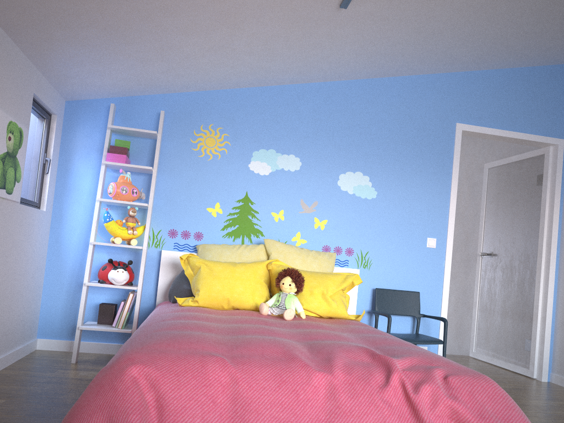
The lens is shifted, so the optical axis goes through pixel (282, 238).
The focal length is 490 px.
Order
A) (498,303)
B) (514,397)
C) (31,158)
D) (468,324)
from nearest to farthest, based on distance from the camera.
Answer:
1. (31,158)
2. (514,397)
3. (498,303)
4. (468,324)

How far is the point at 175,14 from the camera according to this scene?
256 cm

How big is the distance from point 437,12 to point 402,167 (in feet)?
4.48

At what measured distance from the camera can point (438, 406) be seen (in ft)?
5.72

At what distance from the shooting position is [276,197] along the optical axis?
3881mm

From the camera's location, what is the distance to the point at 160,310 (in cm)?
305

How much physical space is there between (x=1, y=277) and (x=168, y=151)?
1.50 m

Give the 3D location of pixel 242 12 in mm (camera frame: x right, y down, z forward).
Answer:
(-215, -1218, 2630)

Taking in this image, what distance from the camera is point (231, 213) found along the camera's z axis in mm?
3819

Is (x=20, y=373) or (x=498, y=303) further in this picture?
(x=498, y=303)

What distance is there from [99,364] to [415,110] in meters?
3.14

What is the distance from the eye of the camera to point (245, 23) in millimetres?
2770

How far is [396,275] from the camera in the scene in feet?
13.2

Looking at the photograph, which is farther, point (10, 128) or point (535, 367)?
point (535, 367)

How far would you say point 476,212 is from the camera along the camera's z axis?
567cm

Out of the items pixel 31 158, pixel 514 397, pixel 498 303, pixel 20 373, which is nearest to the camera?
pixel 20 373

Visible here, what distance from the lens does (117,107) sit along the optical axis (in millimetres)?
3700

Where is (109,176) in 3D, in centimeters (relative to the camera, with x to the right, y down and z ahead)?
(-130, -47, 368)

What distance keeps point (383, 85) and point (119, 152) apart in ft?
7.17

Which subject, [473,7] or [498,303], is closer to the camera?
[473,7]

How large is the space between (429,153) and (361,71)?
910mm

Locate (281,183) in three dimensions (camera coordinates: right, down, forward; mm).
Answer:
(-2, -436, 3892)

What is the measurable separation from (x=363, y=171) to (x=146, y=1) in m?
2.18
